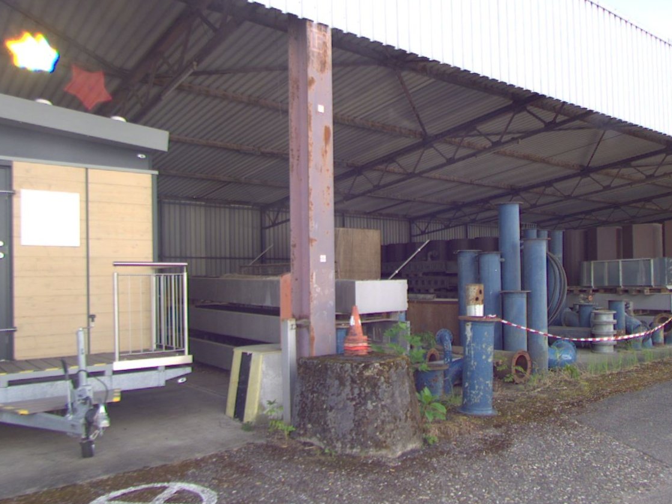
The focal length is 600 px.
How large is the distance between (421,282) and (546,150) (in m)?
5.46

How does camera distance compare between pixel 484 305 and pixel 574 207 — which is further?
pixel 574 207

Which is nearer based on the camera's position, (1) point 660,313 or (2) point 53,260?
(2) point 53,260

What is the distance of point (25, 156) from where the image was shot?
6243 millimetres

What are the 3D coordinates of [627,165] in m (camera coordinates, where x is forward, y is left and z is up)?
(20.55, -10.21, 2.90)

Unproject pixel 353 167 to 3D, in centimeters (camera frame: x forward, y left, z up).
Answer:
(1799, -55, 247)

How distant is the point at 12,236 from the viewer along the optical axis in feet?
20.0

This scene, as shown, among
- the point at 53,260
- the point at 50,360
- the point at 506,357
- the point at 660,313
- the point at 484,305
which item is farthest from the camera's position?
the point at 660,313

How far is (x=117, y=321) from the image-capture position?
220 inches

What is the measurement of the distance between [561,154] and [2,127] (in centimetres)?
1618

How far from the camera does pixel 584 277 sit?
14787mm

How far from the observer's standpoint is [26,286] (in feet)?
20.1

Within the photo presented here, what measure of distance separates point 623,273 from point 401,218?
1264 centimetres

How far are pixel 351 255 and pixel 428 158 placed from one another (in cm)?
403

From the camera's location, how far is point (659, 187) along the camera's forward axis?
24873 mm

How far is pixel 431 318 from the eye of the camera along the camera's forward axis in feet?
33.4

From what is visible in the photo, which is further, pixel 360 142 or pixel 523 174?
pixel 523 174

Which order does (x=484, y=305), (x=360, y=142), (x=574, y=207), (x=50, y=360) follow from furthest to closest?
(x=574, y=207) → (x=360, y=142) → (x=484, y=305) → (x=50, y=360)

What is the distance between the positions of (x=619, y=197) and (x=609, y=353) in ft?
59.4

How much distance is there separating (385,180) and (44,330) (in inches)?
592

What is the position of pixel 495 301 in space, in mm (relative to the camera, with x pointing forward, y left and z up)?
(8689, -2360, -705)

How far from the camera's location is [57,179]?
21.0ft

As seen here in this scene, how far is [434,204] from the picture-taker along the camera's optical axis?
81.7 ft
